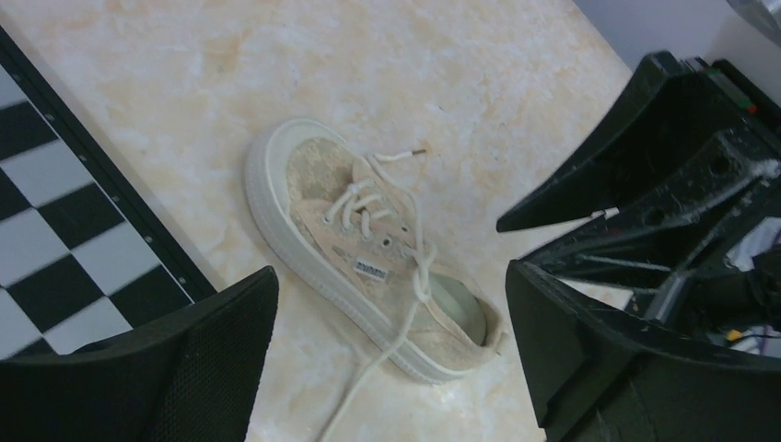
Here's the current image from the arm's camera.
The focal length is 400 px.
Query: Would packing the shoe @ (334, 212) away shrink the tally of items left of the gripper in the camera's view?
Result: yes
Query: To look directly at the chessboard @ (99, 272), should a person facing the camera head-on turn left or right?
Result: right
